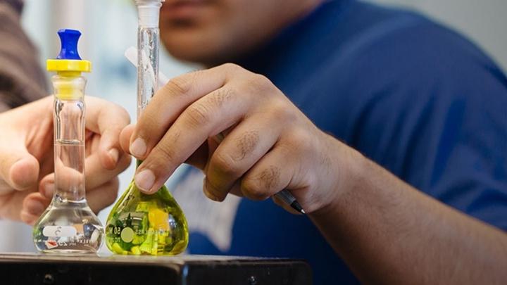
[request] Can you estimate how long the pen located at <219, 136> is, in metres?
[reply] 0.143
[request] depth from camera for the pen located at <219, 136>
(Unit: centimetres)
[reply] 73.7
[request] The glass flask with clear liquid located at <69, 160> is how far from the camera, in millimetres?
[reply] 715
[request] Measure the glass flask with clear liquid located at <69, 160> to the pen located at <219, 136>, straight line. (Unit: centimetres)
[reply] 8.8
